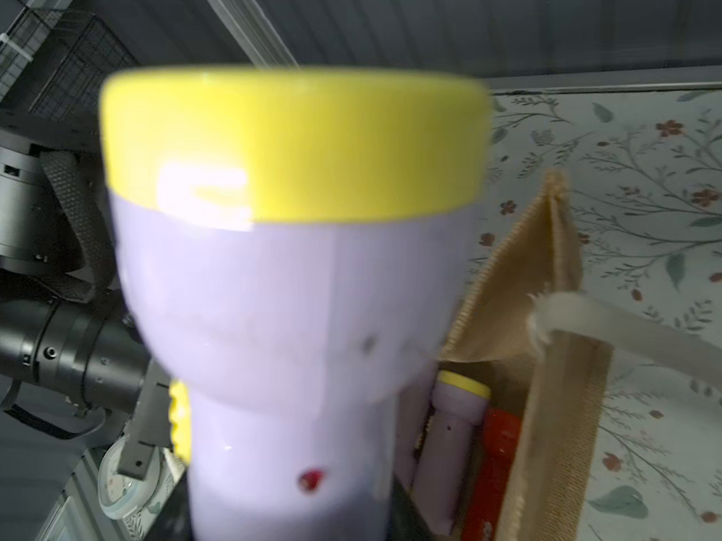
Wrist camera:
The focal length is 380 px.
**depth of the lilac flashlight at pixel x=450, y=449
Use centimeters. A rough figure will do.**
35

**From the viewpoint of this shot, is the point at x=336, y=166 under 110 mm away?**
Yes.

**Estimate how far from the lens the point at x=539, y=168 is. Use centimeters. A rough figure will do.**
45

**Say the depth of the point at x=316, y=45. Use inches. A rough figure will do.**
25

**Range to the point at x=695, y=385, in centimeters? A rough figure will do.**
33

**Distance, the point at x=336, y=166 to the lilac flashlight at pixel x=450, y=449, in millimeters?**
351

